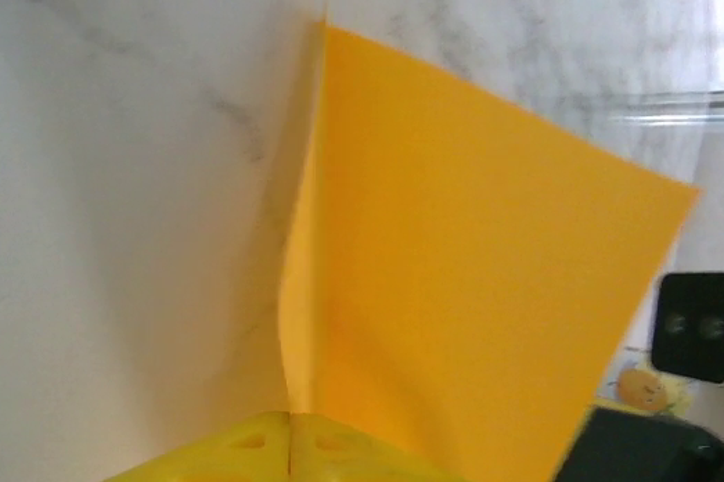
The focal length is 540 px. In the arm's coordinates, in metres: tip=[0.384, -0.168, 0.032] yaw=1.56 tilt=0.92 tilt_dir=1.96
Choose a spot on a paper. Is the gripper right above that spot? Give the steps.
Paper: pixel (475, 255)
Going straight down, the gripper lands at: (216, 411)
Error right in the picture: about 0.031 m
Error up in the picture: about 0.032 m
Picture right, in the arm's axes = (cos(yaw), sin(yaw)) = (cos(1.56), sin(1.56)) = (0.011, 1.000)
Picture up, in the arm's axes = (-sin(yaw), cos(yaw)) = (-1.000, 0.011)
Move = error right * picture right + error up * picture up = 0.031 * (0.011, 1.000) + 0.032 * (-1.000, 0.011) = (-0.032, 0.031) m
New position = tip + move = (0.384, -0.168) + (-0.032, 0.031) = (0.352, -0.137) m
Distance to move = sqrt((-0.032)^2 + 0.031^2) = 0.045 m
Lined up (within 0.02 m)? 0.045 >= 0.02, so no
